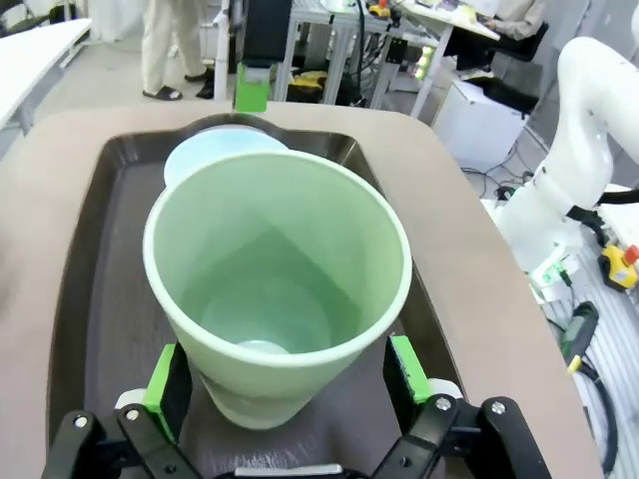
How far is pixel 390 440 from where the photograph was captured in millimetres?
228

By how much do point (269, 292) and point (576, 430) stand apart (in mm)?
322

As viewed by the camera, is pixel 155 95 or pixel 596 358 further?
pixel 155 95

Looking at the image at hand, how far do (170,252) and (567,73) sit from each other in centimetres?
55.7

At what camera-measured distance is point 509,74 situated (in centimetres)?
294.3

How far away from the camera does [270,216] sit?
5.37 inches

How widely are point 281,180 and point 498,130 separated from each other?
2.10 metres

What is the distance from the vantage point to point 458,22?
150.6cm

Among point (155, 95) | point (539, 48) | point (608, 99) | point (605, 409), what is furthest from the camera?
point (539, 48)

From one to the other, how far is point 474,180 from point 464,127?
357 mm

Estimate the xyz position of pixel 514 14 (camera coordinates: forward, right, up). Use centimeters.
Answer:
(174.1, 131.5, 151.2)

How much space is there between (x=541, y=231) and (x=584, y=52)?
0.29m

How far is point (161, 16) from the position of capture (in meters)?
1.54

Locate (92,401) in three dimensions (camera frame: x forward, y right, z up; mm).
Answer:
(205, -153, -108)

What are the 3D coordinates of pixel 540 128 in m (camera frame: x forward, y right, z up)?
(2.717, 2.077, 1.084)

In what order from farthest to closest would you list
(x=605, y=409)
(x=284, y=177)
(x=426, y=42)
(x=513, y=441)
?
(x=426, y=42)
(x=605, y=409)
(x=284, y=177)
(x=513, y=441)

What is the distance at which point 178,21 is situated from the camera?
1658mm

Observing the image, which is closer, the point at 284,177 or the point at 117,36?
the point at 284,177

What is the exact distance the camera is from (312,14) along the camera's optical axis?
4.752ft

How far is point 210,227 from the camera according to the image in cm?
12.8

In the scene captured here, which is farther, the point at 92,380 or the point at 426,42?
the point at 426,42

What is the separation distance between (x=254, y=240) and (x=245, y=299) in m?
0.04

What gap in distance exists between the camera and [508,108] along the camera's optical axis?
1.69 metres
